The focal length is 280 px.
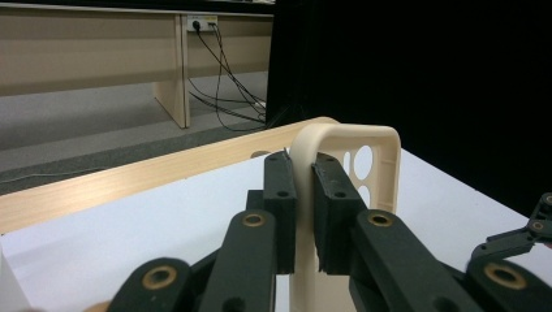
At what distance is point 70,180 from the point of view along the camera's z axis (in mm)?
405

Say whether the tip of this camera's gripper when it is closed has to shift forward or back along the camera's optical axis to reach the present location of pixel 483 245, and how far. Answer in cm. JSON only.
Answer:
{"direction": "forward", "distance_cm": 8.0}

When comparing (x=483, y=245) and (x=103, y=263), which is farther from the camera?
(x=103, y=263)

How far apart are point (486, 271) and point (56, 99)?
2.48 metres

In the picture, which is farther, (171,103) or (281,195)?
(171,103)

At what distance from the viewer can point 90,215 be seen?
0.33 metres

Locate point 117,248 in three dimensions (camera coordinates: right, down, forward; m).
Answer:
(-0.167, 0.099, 0.298)

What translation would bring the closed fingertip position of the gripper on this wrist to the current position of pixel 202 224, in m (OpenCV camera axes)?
(-0.098, 0.075, 0.229)

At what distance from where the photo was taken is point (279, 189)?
8.4 cm

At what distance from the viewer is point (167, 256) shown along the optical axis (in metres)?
0.30

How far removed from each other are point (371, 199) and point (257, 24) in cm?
171.2

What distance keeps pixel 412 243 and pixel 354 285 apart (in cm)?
2.1

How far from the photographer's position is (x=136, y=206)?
1.153ft

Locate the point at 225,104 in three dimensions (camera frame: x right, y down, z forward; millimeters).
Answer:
(-378, -396, 2159)

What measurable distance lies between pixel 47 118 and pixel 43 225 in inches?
72.71

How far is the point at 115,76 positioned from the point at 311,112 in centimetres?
104.7

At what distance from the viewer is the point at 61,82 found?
1349 mm

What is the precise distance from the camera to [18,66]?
1.23m

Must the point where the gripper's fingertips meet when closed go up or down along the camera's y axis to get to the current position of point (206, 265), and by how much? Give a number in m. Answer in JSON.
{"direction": "down", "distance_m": 0.019}

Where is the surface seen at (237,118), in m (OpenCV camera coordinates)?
(-0.268, -0.266, 2.010)

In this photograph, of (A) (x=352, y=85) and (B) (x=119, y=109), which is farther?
(B) (x=119, y=109)

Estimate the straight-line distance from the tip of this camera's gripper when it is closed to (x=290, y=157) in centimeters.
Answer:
0.8

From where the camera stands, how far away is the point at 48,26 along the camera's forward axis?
1209mm

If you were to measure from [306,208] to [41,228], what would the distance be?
1.126ft

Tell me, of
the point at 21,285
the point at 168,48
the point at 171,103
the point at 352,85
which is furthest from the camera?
the point at 171,103

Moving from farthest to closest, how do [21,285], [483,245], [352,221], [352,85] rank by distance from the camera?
[352,85]
[21,285]
[483,245]
[352,221]

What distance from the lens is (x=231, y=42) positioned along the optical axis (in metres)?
1.66
